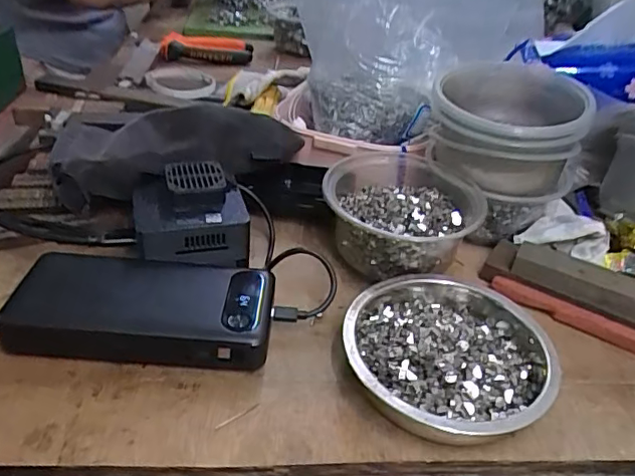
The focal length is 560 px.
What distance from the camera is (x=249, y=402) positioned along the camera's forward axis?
31.7 cm

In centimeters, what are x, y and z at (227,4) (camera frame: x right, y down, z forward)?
(-17.5, -45.4, 108.9)

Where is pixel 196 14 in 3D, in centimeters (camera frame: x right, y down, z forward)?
(-22.8, -42.1, 105.6)

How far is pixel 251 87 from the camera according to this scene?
2.074 ft

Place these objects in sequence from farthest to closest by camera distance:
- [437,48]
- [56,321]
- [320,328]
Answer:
[437,48], [320,328], [56,321]

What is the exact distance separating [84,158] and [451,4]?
335 millimetres

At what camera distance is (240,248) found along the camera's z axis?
0.41 metres

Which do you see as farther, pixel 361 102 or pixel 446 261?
pixel 361 102

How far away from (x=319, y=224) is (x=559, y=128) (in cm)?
19.6

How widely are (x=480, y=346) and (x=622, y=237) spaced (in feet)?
0.55

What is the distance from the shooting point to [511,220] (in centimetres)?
43.6

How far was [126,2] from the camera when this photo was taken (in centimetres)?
122.0

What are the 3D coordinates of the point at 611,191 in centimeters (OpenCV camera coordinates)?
(24.3, -3.9, 46.4)

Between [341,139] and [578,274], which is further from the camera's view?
[341,139]

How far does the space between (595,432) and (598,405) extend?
23 mm

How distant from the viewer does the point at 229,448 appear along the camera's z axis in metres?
0.29

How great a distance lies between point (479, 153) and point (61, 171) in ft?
1.02

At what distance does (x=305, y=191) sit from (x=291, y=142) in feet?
0.14

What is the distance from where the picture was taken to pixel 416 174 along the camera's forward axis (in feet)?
1.48

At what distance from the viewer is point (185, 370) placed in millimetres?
331

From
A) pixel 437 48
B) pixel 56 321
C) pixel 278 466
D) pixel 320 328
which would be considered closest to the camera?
pixel 278 466

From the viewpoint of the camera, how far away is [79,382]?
12.58 inches

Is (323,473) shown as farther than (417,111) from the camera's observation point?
No
